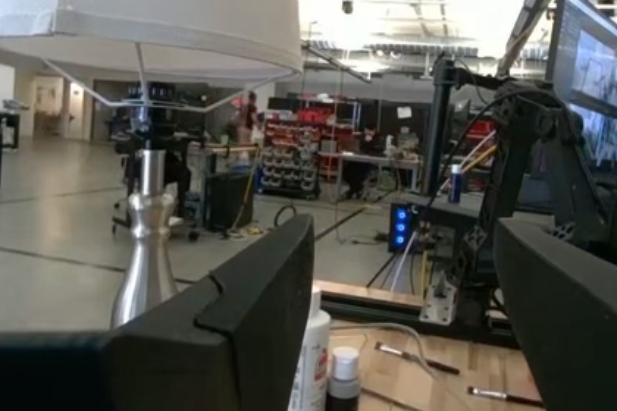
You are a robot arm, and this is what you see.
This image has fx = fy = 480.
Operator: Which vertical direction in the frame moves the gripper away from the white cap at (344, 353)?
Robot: up
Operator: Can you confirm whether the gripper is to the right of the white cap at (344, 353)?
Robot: yes
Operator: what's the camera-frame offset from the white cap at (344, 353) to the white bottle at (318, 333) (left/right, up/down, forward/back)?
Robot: 1.0 inches left / 1.2 inches up / 1.1 inches back
